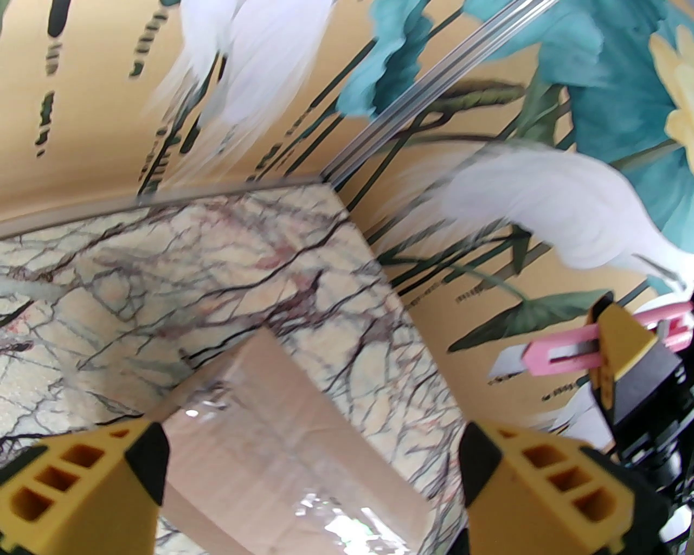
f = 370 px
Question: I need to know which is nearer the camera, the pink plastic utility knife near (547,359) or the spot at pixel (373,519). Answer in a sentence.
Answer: Of the pink plastic utility knife near (547,359) and the spot at pixel (373,519), the one in front from the camera's view is the pink plastic utility knife near (547,359).

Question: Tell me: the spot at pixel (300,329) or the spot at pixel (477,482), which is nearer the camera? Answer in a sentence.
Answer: Between the spot at pixel (300,329) and the spot at pixel (477,482), the lens is nearest to the spot at pixel (477,482).

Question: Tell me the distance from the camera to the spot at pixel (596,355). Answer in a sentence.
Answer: The photo places the spot at pixel (596,355) at a depth of 6.0 inches.

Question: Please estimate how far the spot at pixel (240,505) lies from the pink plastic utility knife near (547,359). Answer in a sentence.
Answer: The distance of the spot at pixel (240,505) from the pink plastic utility knife near (547,359) is about 7.7 inches.

